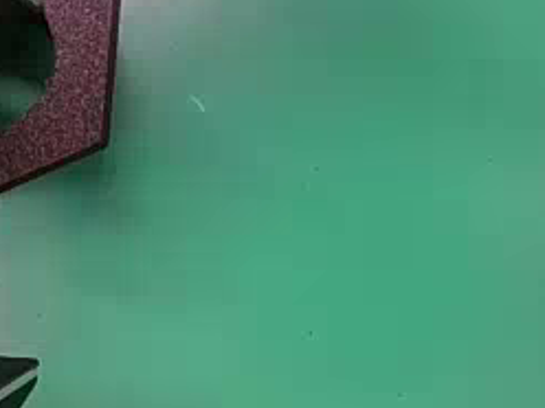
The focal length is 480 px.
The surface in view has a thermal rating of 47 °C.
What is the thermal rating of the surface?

The surface has a thermal rating of 47 °C.

What depth would a depth sensor at the camera report for the nut at pixel (80, 60) (cm)?

14.7

Depth to pixel (438, 130), please. Report lengths in cm.

25.6

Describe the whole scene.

A mostly empty green surface with a few small specks and marks fills the view. Part of a dark reddish, speckled piece with a round hole shows at the top left, and a black part with a grey stripe pokes in at the bottom left.

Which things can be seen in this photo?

A speckled, angular nut-like piece with a round hole and a black pointed part with a grey stripe are seen against a green surface.

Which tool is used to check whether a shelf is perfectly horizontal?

A spirit level

Estimate the camera's range to pixel (302, 20). Report lengths in cm.

22.3

Find out if pixel (361, 341) is farther than 20 cm from the camera

yep

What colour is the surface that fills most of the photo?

Green

